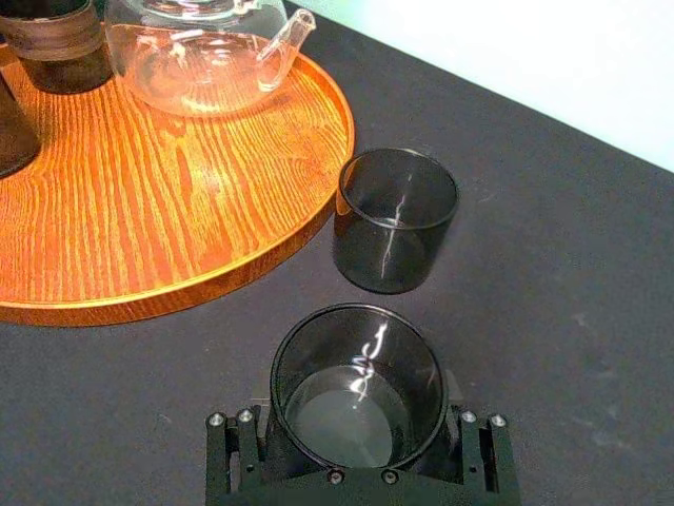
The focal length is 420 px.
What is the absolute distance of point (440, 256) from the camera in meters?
0.267

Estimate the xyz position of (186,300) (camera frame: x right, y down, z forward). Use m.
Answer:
(-0.082, 0.022, 0.224)

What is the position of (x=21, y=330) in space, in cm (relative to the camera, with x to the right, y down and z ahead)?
(-16.5, 3.7, 21.4)

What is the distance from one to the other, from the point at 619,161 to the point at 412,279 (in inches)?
9.62

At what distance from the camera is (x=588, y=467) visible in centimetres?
19.2

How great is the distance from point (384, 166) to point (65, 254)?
19.5 centimetres

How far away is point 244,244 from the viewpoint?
0.845 feet

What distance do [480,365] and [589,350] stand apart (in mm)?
66

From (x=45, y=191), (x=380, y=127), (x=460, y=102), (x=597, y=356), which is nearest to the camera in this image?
(x=597, y=356)

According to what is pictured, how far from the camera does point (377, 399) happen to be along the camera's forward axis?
18.8cm

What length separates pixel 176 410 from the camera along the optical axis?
195 millimetres

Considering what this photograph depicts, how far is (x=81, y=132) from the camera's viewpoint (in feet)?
1.034

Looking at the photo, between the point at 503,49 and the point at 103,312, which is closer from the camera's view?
the point at 103,312

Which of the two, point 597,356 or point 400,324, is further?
point 597,356

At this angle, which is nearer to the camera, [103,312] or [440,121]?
[103,312]

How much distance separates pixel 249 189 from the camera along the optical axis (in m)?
0.289

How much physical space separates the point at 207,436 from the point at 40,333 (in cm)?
13.0

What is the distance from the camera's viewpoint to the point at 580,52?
352 millimetres

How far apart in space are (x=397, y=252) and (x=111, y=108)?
27.8 centimetres

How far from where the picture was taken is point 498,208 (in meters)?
0.300

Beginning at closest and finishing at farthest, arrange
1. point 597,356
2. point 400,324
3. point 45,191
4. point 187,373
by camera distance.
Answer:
point 400,324, point 187,373, point 597,356, point 45,191

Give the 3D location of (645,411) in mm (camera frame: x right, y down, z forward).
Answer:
(157, 78, 211)

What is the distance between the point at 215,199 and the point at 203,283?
0.265 feet
